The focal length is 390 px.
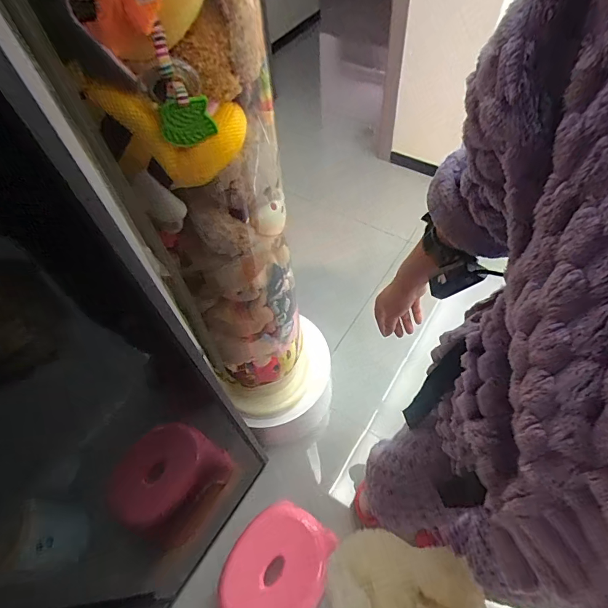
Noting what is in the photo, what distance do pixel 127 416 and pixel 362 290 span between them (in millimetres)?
1098

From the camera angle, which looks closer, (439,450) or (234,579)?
(439,450)

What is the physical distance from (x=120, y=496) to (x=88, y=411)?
24.0 cm

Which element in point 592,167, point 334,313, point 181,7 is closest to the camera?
point 592,167

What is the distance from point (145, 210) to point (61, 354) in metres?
0.639

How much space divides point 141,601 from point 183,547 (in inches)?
8.39

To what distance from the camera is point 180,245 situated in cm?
61.7

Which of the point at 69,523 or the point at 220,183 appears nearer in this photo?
the point at 220,183

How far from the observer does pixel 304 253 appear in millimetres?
1729

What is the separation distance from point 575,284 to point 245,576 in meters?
1.036

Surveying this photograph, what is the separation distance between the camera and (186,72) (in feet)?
1.324

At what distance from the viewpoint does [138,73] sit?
1.284ft

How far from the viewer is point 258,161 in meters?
0.524

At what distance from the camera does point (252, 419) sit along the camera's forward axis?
1.134 metres

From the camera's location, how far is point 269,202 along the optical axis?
0.596 meters

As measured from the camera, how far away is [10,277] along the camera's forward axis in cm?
81.7

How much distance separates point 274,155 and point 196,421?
943mm

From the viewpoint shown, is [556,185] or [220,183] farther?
[220,183]

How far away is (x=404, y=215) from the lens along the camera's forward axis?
2013mm

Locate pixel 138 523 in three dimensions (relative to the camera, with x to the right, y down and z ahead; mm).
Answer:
(-435, 576, 1034)

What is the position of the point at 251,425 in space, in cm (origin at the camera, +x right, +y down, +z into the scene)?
(-15.3, 35.3, 114.3)

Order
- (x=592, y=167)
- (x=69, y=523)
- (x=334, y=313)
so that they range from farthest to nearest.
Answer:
(x=334, y=313) → (x=69, y=523) → (x=592, y=167)

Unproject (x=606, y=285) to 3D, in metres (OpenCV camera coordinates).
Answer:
(0.143, -0.009, 0.186)
